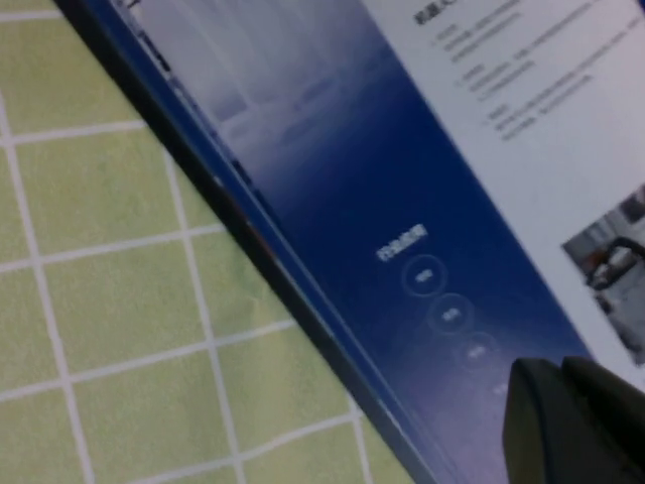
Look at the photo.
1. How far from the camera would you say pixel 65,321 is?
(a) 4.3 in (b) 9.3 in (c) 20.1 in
b
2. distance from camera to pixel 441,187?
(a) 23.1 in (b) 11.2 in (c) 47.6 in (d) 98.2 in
b
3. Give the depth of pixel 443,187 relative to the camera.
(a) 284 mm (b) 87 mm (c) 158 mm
a
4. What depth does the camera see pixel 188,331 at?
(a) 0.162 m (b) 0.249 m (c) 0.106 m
b
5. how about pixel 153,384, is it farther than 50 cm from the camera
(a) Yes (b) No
b
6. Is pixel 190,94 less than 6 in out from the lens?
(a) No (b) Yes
a
